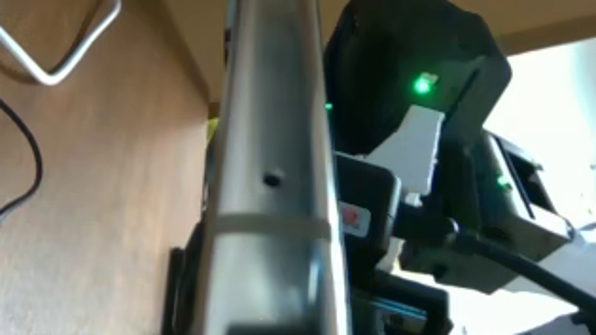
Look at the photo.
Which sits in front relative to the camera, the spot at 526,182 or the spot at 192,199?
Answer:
spot at 526,182
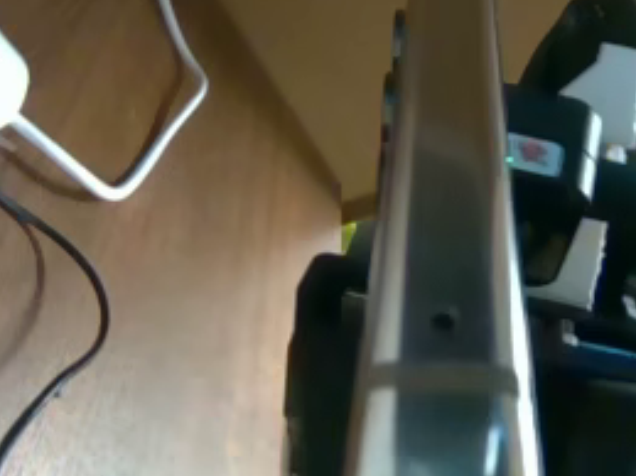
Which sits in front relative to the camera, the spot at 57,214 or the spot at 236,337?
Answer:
spot at 57,214
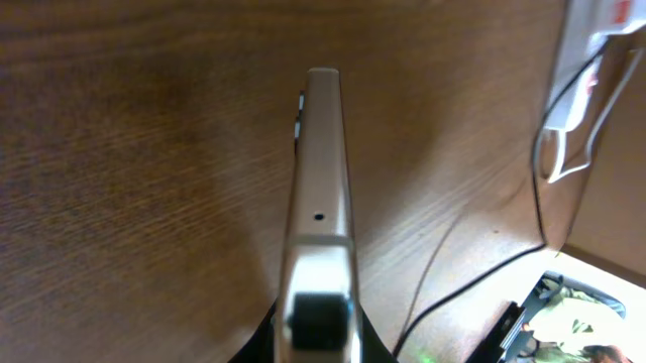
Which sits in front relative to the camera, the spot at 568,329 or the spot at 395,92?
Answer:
spot at 395,92
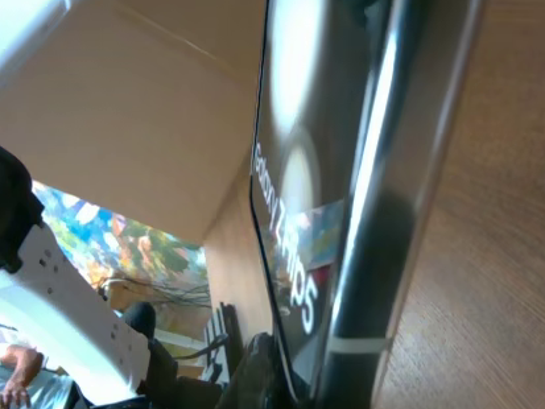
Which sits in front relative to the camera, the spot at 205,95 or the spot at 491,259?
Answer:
spot at 491,259
